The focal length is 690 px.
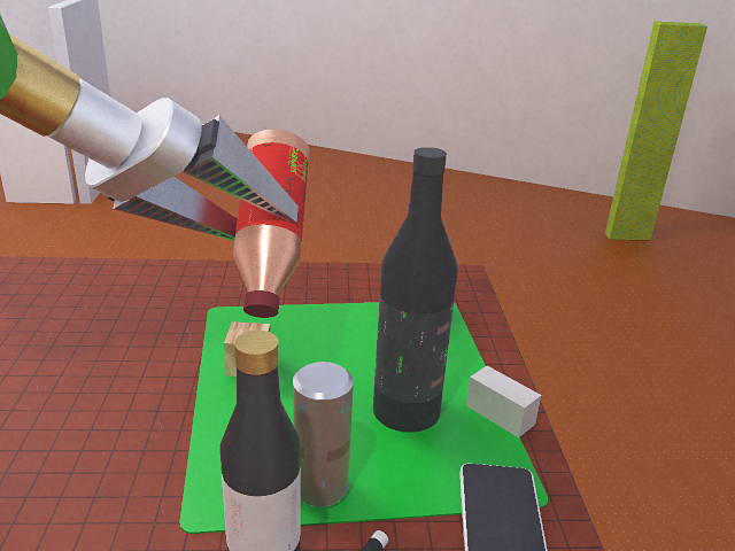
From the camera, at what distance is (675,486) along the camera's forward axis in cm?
167.4

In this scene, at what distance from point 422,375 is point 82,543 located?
0.349 metres

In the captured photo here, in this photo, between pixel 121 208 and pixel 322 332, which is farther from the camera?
pixel 322 332

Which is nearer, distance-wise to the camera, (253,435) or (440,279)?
(253,435)

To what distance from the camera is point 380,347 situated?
716mm

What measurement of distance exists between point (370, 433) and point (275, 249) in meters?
0.256

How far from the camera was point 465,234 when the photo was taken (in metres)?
2.912

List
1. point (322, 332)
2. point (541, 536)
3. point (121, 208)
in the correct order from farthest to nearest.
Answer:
point (322, 332) > point (541, 536) > point (121, 208)

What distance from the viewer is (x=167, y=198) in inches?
22.79

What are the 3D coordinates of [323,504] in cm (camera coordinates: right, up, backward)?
(-4.1, -21.3, -63.8)

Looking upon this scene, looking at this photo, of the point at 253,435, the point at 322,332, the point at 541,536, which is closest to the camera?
the point at 253,435

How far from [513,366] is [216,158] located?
50.4 cm

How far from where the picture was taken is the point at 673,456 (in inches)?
69.56

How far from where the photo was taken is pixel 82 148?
0.490 metres

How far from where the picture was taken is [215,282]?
1.014 metres

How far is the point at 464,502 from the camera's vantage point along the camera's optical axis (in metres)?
0.648

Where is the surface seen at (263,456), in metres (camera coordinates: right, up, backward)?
(-0.075, -0.130, -0.493)

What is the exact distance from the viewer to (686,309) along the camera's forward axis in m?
2.439

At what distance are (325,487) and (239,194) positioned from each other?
0.907 feet

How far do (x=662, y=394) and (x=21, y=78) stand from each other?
1.948 metres

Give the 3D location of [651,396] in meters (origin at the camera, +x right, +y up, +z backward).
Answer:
(0.820, -0.349, -1.984)

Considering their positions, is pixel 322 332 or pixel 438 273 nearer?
pixel 438 273

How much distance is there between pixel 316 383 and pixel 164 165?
221 millimetres
